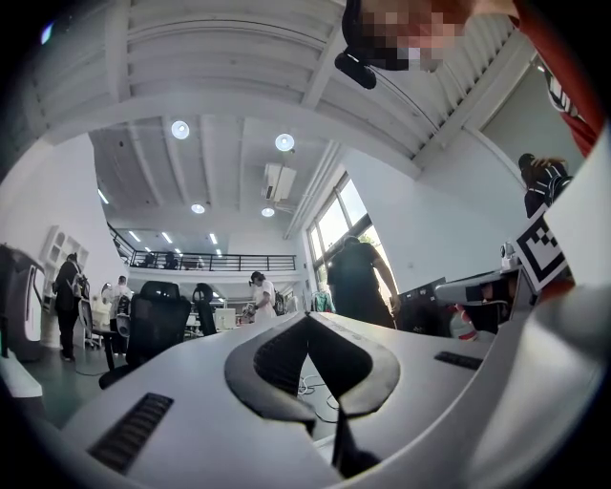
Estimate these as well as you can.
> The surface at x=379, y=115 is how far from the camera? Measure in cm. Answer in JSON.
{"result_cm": 134.2}
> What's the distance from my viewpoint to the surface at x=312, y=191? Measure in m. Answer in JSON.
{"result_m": 5.262}
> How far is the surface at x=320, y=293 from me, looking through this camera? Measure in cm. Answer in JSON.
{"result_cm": 463.8}
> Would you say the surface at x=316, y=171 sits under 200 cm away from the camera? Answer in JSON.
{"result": false}
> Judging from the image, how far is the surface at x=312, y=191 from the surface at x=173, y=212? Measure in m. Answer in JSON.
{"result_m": 6.884}
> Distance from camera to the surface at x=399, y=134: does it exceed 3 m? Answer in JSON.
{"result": false}
